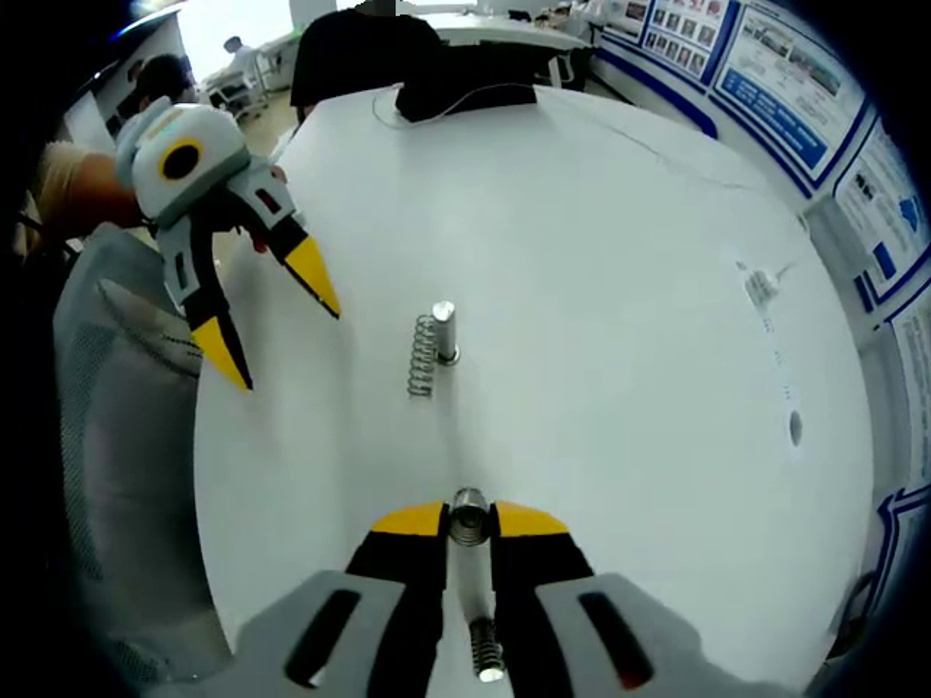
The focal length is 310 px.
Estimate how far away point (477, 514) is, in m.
0.114
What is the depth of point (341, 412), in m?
0.187
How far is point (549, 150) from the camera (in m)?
0.308
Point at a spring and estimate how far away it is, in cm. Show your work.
Location: (425, 341)
Endpoints: (418, 396), (428, 315)
Apparent size = √((428 − 418)² + (396 − 315)²) = 82 px
True size ≈ 5.7 cm
Depth = focal length × true size ÷ apparent size = 310 × 5.7 ÷ 82 = 21.5 cm
